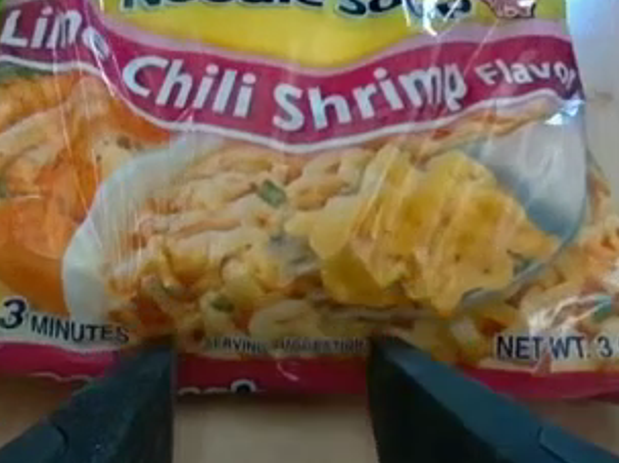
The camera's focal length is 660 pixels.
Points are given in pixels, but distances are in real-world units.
For the log: distance between the spot at <178, 190> and the spot at <256, 353>?

1.2in

What depth would a depth sensor at the camera report for the spot at <1, 345>?

3.9in

Give me the range from the camera to the spot at <291, 349>.

4.3in

I need to know: is the spot at <366, 302> over 2in from the camera? Yes or no?

yes

Estimate how far from the lens the spot at <438, 280> is.

4.2in

Give me the depth of the spot at <256, 353>.

4.3in

